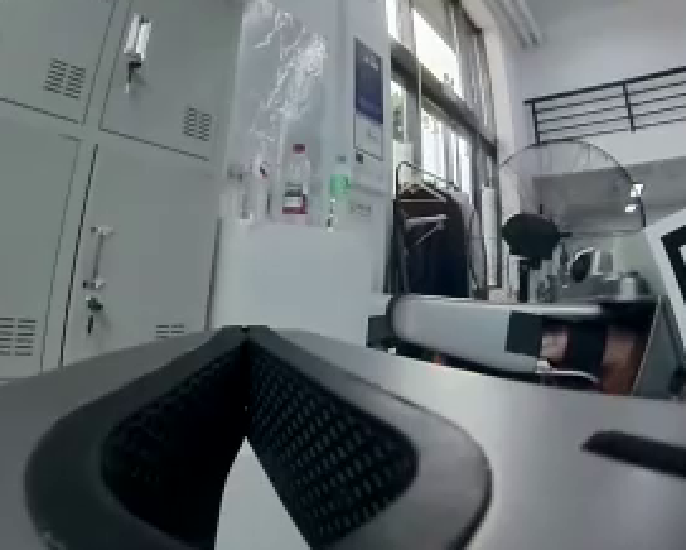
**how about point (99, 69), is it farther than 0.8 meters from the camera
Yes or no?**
no

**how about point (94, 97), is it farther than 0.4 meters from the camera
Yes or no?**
yes

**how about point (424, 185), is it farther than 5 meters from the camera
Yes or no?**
no

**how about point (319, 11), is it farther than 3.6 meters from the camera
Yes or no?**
no

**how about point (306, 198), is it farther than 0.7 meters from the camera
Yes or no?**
yes

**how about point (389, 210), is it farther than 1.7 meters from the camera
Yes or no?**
yes

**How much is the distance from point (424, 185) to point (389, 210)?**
0.33 meters

